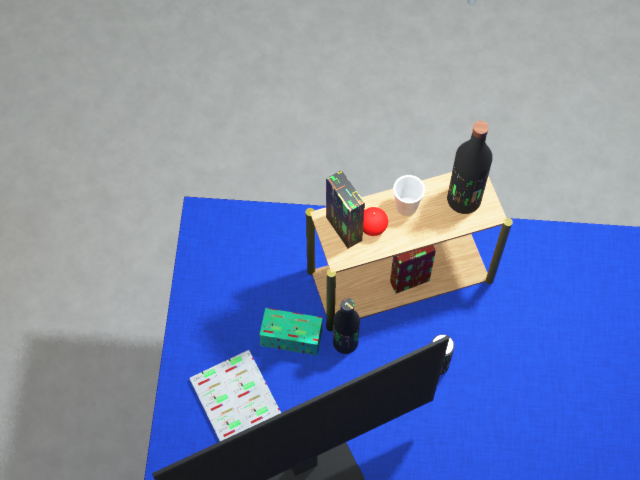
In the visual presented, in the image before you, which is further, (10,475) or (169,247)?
(169,247)

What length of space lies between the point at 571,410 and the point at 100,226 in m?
1.836

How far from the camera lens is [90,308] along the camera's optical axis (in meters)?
3.820

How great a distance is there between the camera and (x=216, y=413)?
2715mm

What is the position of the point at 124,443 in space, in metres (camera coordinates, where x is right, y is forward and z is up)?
(-0.595, 3.627, -0.619)

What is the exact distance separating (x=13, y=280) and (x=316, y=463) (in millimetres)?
1609

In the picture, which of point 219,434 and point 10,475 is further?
point 10,475

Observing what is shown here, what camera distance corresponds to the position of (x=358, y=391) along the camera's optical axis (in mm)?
2287

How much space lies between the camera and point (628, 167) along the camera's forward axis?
4.045m

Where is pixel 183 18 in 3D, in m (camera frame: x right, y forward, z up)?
(-0.494, 4.315, 0.802)

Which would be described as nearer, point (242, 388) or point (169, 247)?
point (242, 388)

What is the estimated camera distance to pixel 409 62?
423.1 centimetres

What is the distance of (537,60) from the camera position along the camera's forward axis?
4235mm

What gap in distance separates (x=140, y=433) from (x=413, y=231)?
4.711 ft

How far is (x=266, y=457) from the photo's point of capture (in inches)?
93.78

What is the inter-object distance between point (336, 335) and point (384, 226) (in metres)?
0.318

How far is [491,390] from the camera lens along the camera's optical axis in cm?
275.2

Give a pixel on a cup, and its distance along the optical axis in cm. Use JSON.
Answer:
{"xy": [408, 194], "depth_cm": 260.0}
